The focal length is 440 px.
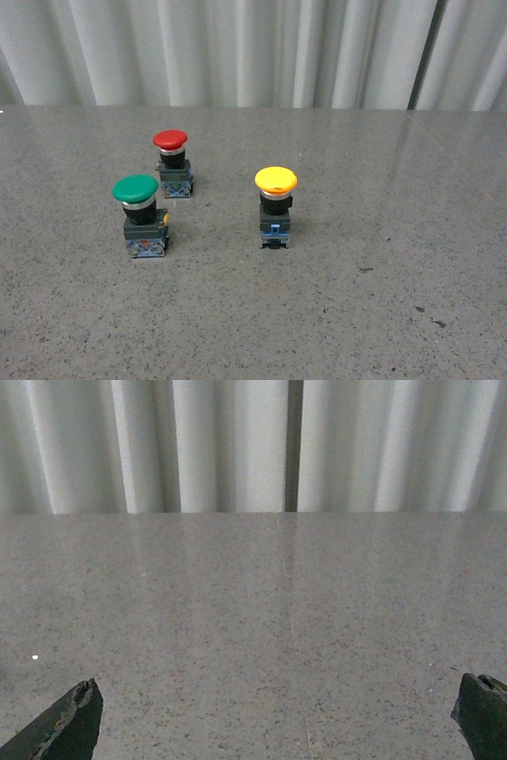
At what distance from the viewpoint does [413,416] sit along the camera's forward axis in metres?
0.638

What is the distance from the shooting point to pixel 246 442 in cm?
66.7

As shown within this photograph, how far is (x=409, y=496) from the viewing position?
2.336ft

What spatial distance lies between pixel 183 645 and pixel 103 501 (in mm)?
429

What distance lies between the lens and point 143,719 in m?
0.304

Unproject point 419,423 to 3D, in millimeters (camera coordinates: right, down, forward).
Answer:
(237, -209, 654)

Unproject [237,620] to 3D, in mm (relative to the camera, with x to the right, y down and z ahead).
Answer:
(-16, 48, 418)

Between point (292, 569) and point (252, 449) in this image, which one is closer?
point (292, 569)

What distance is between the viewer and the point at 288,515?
669 mm

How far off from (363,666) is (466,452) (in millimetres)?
455

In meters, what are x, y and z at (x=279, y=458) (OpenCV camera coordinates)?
(0.038, -0.165, 0.665)

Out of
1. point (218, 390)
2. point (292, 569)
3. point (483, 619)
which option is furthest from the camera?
point (218, 390)

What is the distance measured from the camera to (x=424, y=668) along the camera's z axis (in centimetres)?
36.2

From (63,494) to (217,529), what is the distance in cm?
25.7

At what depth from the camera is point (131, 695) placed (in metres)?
0.325

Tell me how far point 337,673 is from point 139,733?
0.523ft

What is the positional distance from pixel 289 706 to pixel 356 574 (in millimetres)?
231

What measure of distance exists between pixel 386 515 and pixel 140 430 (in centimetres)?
38.3

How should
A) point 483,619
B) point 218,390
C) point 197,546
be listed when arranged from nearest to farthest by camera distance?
point 483,619 → point 197,546 → point 218,390

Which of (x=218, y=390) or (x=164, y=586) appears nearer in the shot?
(x=164, y=586)

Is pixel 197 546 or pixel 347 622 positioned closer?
pixel 347 622

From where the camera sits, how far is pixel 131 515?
669 millimetres

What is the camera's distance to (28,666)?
0.351m
